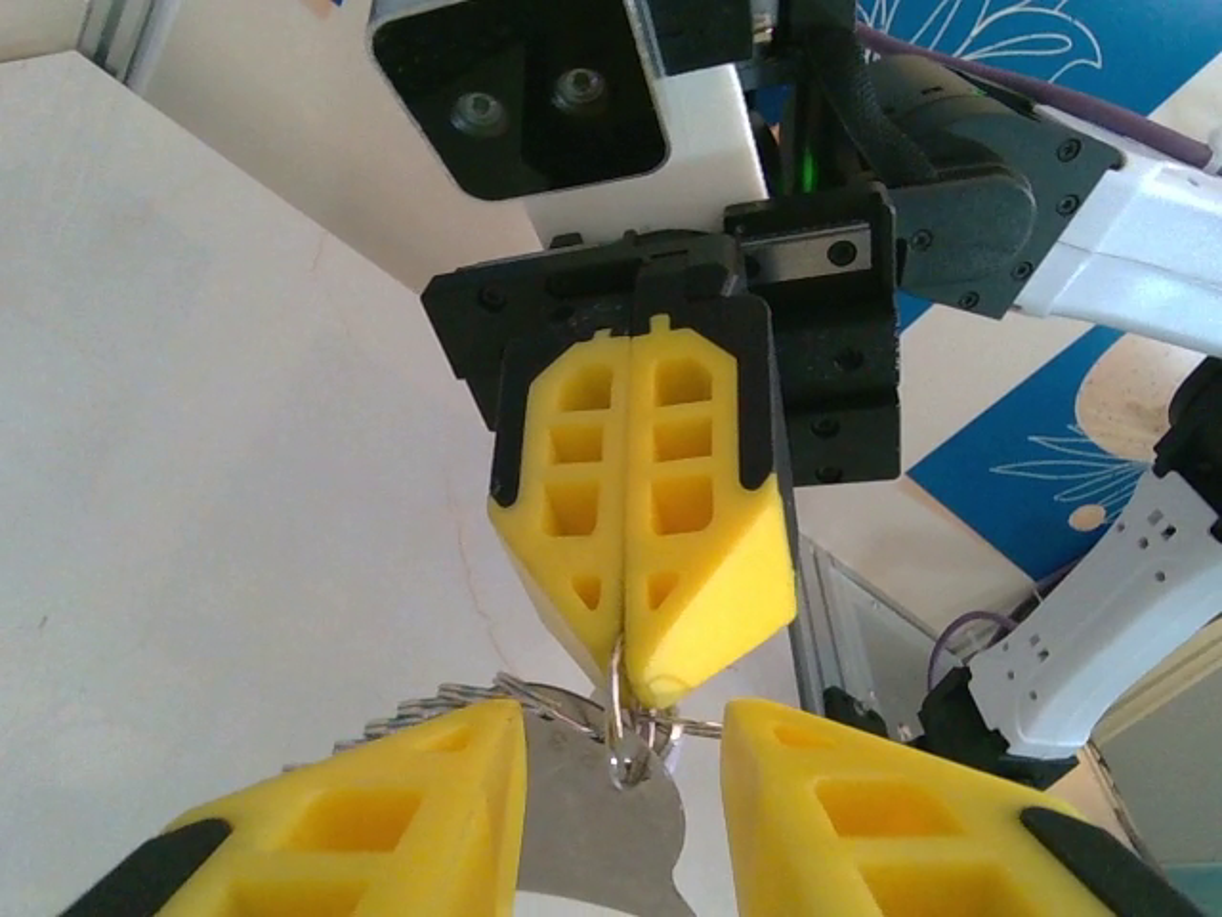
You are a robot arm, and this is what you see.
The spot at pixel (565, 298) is 25.2 cm above the table.
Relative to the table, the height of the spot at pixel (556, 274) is 25.5 cm.
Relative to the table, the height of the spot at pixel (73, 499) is 0.0 cm.
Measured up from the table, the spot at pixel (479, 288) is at 24.1 cm.
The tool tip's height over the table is 24.9 cm.
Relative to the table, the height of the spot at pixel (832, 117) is 31.2 cm.
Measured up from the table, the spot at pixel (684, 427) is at 26.3 cm.
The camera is 31.4 cm above the table.
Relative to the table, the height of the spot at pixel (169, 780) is 0.0 cm.
